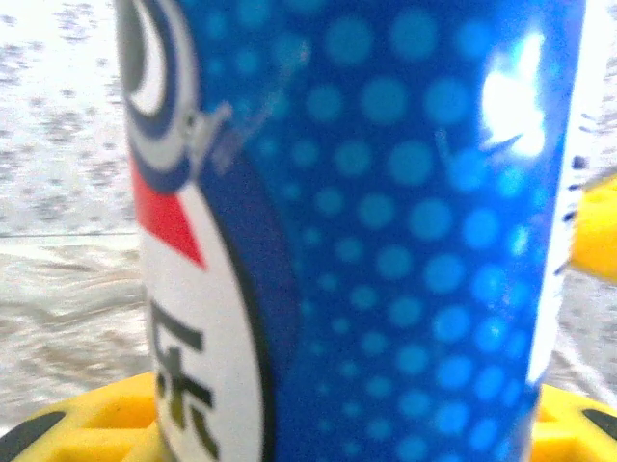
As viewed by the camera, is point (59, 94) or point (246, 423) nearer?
point (246, 423)

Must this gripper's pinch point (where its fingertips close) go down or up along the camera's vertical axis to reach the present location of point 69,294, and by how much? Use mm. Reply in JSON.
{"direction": "down", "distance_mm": 45}

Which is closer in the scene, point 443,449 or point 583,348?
point 443,449

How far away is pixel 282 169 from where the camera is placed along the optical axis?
47 millimetres

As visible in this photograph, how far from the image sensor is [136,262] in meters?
0.573

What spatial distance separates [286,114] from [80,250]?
599 mm

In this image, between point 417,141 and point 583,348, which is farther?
point 583,348

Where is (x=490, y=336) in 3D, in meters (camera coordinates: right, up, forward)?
(0.023, -0.014, 0.050)

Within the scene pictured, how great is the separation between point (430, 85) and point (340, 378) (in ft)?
0.126

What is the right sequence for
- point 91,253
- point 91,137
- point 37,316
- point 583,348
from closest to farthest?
point 37,316, point 91,137, point 91,253, point 583,348

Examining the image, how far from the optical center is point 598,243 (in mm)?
155

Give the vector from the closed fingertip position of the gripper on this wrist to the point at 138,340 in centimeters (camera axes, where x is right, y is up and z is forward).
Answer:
(-22.3, -10.3, 38.3)

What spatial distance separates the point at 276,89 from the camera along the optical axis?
0.045 m

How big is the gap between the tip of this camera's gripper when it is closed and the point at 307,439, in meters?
0.041

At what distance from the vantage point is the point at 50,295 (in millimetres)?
468

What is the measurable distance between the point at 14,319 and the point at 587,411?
21.03 inches

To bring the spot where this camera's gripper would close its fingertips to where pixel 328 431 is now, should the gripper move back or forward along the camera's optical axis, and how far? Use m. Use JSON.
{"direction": "back", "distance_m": 0.041}

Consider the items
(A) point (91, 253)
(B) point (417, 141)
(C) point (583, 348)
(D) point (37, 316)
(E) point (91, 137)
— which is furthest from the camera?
(C) point (583, 348)

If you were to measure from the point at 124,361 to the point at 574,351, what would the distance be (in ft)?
2.344

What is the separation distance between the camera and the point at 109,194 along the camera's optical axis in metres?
0.570

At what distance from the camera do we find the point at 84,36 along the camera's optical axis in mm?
423

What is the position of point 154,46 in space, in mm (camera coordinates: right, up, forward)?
(-21, 25, 51)

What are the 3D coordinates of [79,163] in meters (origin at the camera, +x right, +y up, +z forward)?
(-0.320, 0.094, 0.513)

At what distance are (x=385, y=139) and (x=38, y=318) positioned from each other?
0.526 m

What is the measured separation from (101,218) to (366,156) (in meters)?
0.641

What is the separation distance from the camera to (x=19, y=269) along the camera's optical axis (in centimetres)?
47.5

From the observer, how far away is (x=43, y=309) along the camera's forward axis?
449 millimetres
